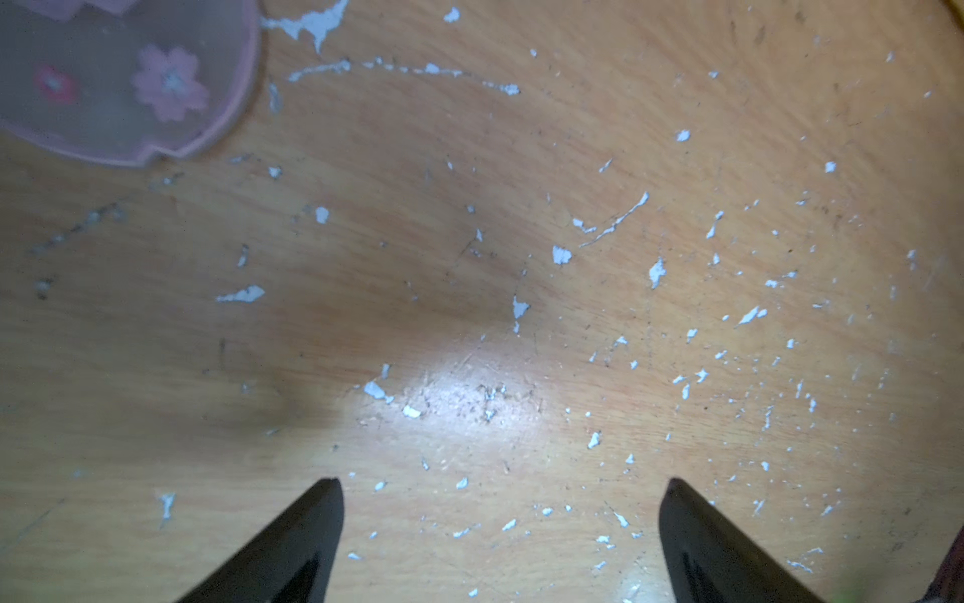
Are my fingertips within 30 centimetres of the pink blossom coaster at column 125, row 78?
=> Yes.
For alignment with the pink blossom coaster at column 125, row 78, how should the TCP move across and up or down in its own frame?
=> Left by 8.6 centimetres and up by 9.6 centimetres.
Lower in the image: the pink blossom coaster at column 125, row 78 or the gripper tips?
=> The gripper tips.
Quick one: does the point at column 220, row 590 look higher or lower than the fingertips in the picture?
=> Lower.
